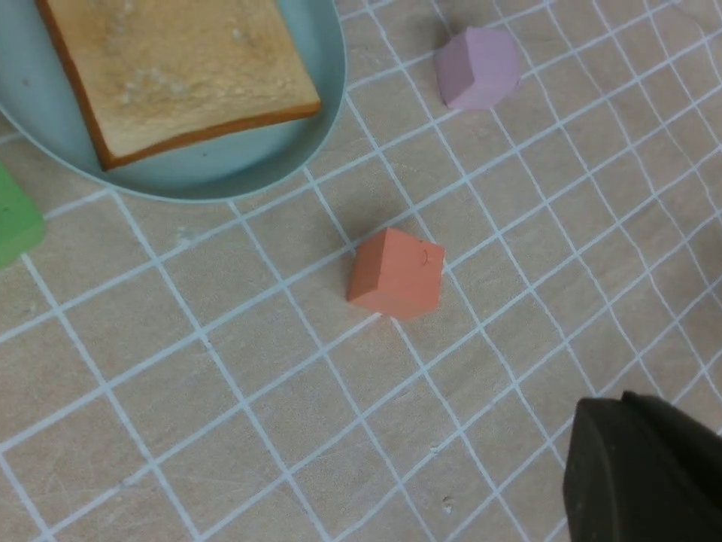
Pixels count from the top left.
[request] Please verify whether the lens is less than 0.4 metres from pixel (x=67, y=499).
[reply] yes
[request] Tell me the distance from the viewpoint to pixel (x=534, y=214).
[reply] 0.442 metres
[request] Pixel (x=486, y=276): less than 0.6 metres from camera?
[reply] yes
